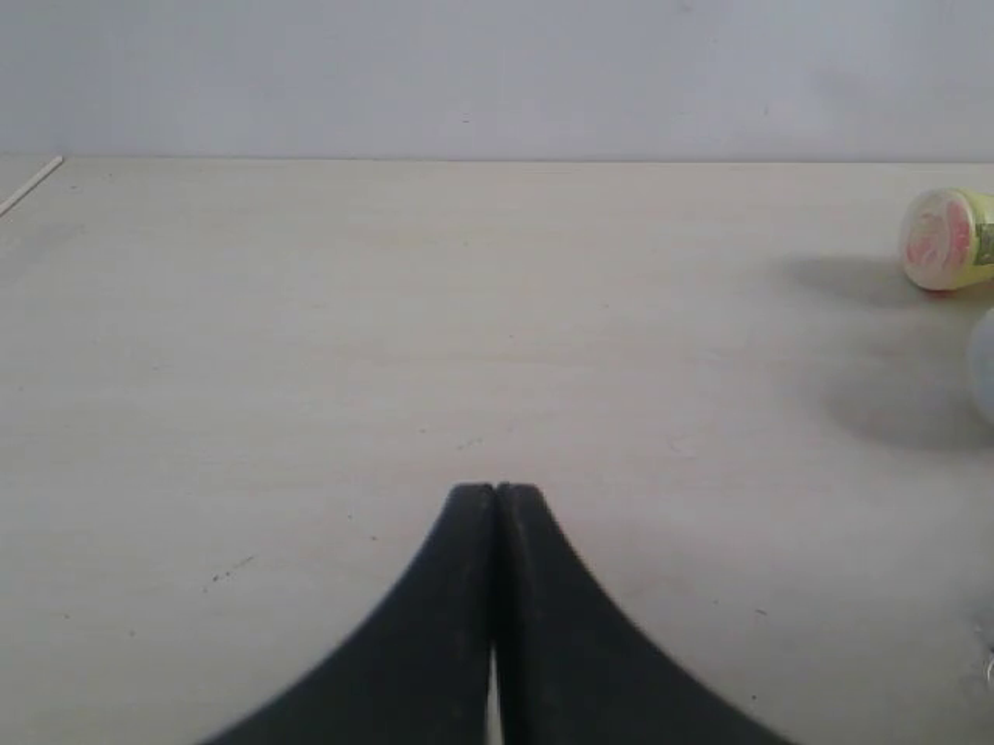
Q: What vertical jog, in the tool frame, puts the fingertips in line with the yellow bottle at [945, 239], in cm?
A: down 3.2
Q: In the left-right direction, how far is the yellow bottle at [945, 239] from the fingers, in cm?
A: right 26.1
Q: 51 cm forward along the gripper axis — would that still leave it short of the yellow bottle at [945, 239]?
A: No.
